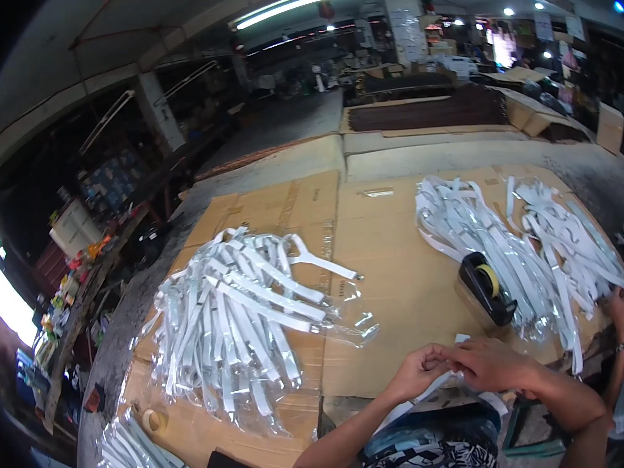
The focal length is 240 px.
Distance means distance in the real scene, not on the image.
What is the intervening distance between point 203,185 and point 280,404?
1563 mm

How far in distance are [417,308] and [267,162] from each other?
1.277 meters

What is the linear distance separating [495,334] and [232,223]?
1.070m

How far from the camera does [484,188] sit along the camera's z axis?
72.1cm

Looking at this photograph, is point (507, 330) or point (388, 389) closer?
point (388, 389)

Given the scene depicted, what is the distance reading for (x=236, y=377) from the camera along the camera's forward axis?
49.6 centimetres

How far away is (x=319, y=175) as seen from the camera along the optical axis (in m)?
1.139

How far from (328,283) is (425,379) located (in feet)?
1.348

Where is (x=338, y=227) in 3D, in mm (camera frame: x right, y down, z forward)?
(92, -23, 832)

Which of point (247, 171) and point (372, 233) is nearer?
point (372, 233)

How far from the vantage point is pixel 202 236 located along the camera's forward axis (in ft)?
3.586

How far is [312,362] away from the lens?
50.2cm

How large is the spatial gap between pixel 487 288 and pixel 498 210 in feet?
1.280

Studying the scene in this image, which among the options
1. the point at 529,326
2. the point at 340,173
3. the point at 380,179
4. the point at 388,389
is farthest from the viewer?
the point at 340,173

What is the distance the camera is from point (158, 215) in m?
1.787

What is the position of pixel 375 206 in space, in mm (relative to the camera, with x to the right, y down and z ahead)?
(228, -100, 847)

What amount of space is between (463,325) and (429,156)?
814 mm

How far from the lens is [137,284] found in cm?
97.4

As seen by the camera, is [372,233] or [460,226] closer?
[460,226]

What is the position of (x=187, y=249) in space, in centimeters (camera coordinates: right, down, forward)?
(-59.9, 7.0, 104.6)

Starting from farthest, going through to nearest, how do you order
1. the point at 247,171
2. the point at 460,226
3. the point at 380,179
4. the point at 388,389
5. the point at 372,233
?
the point at 247,171 → the point at 380,179 → the point at 372,233 → the point at 460,226 → the point at 388,389

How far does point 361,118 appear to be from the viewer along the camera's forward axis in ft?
5.022

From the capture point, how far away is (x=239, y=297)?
65.0 centimetres
